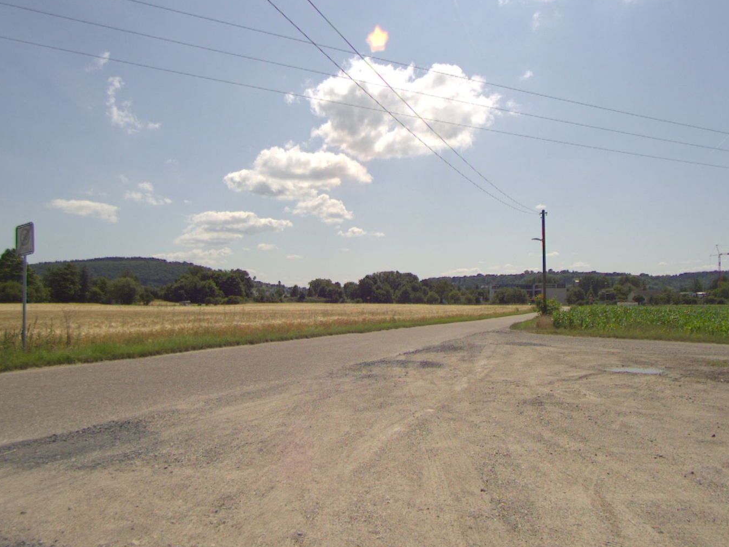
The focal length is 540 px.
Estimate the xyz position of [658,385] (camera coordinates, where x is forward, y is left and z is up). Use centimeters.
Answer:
(970, -522, -192)

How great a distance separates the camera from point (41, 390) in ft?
24.4

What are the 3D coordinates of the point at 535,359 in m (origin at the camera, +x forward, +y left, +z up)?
(13.23, -4.16, -2.03)

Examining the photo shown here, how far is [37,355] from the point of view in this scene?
10392 millimetres

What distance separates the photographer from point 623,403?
321 inches

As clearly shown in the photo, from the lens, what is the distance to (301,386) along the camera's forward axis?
8.57 m

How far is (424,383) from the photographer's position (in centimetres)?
958

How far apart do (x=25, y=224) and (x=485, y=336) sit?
584 inches

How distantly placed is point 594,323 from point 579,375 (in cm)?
1749

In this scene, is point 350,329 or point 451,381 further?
point 350,329

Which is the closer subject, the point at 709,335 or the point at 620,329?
the point at 709,335

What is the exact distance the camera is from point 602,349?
1565cm

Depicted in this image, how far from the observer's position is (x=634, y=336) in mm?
19821

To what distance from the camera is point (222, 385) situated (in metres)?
8.56

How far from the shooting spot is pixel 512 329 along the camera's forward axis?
24264 millimetres

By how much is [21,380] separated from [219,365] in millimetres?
3465

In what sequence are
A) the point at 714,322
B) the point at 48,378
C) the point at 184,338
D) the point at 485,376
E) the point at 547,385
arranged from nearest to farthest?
the point at 48,378
the point at 547,385
the point at 485,376
the point at 184,338
the point at 714,322

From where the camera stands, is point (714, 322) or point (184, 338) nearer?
point (184, 338)

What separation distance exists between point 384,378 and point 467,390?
1.83 meters

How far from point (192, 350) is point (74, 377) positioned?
4616mm

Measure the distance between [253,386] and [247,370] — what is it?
1.84 meters

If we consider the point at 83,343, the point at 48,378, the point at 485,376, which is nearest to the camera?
the point at 48,378

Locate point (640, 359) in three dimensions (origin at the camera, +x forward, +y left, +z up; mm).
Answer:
(13776, -6955, -2085)
